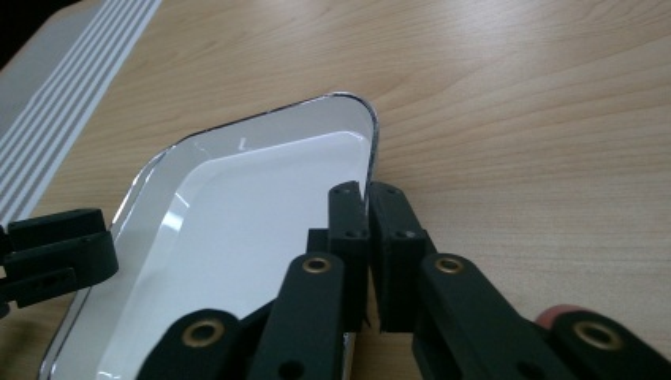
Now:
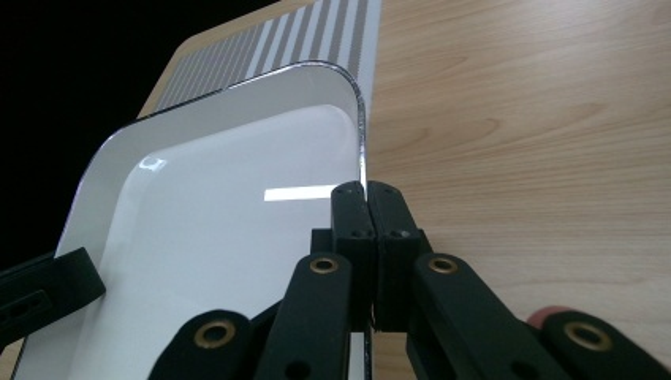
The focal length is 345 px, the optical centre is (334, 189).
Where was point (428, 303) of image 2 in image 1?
on the gripper
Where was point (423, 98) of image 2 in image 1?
[155, 44]
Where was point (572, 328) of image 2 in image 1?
on the gripper
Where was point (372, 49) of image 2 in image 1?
[149, 17]
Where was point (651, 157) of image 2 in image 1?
[216, 64]
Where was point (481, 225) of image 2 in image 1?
[141, 105]
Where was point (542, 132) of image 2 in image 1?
[188, 57]
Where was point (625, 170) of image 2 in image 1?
[205, 71]
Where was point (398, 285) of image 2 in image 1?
on the gripper
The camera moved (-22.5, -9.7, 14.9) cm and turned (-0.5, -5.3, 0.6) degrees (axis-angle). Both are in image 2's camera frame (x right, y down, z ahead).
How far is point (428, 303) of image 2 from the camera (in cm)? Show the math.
Same point in image 1: it moves with the camera, so can't triangulate
Estimated depth ≈ 6.3 cm
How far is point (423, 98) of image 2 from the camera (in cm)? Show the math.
Same point in image 1: (155, 44)
Lens distortion: small
Without the rotation = (155, 44) rotated by (0.5, 5.3, -0.6) degrees = (192, 48)
Disparity in x = 192 − 423 = -231 px
Pixels from centre = 192 − 334 = -142 px
Depth = (focal length × move right − pixels from centre × move ahead) ÷ disparity = (345 × (-22.5) − (-142) × 14.9) ÷ (-231) = (-7762.5 − (-2115.8)) ÷ (-231) = -5646.7 ÷ (-231) = 24.4 cm
